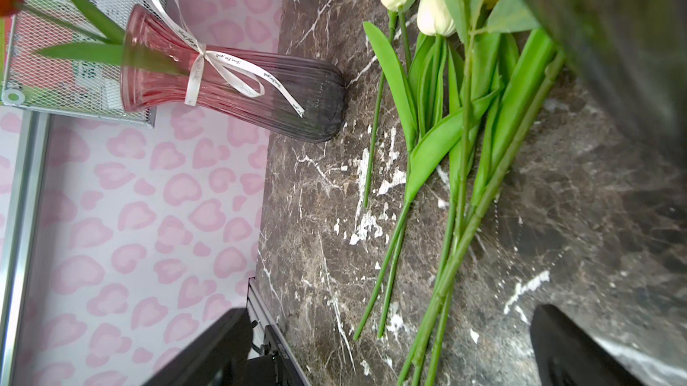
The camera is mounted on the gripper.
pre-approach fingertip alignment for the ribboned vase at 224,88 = left 6.9 inches; up 0.5 inches
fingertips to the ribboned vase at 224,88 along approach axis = 9.6 inches
